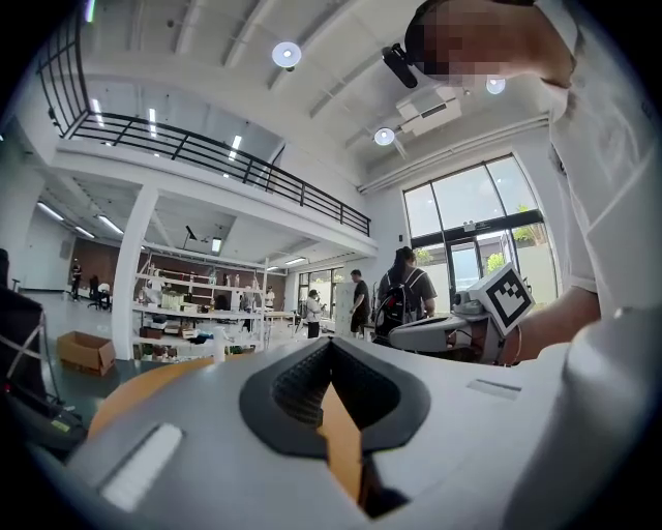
Work out which of the point at 236,322 and the point at 240,136 is closer to the camera.
=> The point at 240,136
Which of the point at 355,265 and the point at 265,244 is at the greater distance from the camera?
=> The point at 355,265
Could you tell me how far apart the point at 236,322 and the point at 437,223 really are?
=> 7.95 metres
